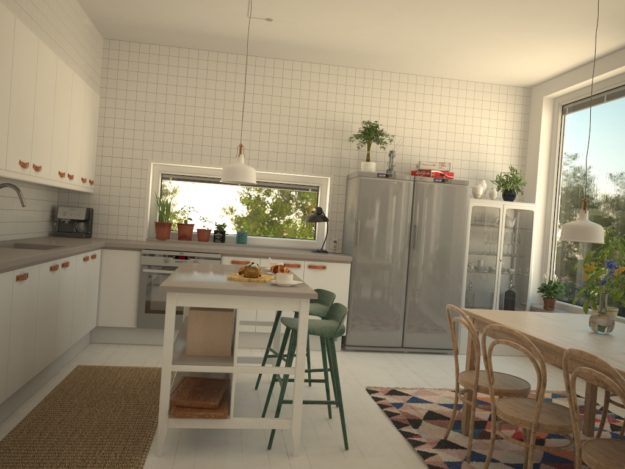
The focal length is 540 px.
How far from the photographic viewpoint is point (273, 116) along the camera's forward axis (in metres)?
5.61

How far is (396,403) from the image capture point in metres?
3.79

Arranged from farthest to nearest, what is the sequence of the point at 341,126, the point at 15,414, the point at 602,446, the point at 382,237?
the point at 341,126 > the point at 382,237 > the point at 15,414 > the point at 602,446

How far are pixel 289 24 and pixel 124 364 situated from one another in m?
3.12

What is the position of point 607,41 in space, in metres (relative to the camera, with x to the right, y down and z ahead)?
(2.45, -1.57, 4.50)

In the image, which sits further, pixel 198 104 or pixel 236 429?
pixel 198 104

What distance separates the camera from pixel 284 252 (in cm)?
511

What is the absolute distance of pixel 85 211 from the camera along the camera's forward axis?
5140 millimetres

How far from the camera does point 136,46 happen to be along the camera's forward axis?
17.7ft

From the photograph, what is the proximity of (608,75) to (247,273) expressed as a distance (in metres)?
3.90

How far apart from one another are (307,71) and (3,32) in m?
3.14

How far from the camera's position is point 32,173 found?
3.67 metres

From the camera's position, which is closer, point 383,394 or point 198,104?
point 383,394

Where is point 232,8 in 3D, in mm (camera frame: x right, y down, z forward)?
(-646, -1783, 4355)

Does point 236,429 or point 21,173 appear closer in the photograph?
point 236,429

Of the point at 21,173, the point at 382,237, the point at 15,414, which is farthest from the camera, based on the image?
the point at 382,237

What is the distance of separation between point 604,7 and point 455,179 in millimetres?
1997

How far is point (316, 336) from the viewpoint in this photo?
5.22 metres

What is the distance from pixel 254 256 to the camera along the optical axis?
5067 mm

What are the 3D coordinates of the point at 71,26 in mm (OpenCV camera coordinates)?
(-1922, -1627, 4320)

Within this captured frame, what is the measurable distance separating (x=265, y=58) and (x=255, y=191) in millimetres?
1378

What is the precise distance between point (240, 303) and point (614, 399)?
3287 millimetres

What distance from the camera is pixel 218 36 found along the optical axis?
5.04 meters
